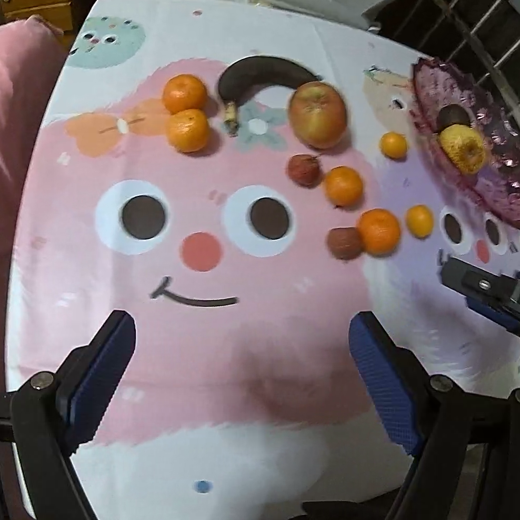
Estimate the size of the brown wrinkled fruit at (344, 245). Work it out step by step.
Physical span ~ 3.1 cm
Endpoints: (340, 227), (348, 260)
Span in pixels = sqrt((348 - 340)**2 + (260 - 227)**2) = 34 px
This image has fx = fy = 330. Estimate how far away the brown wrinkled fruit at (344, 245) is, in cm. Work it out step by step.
Depth = focal length * physical span / span in pixels = 330 * 3.1 / 34 = 30.1 cm
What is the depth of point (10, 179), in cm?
45.6
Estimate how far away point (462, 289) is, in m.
0.16
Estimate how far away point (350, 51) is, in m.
0.42
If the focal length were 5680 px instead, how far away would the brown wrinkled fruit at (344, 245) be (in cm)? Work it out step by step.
Depth = focal length * physical span / span in pixels = 5680 * 3.1 / 34 = 517.9 cm
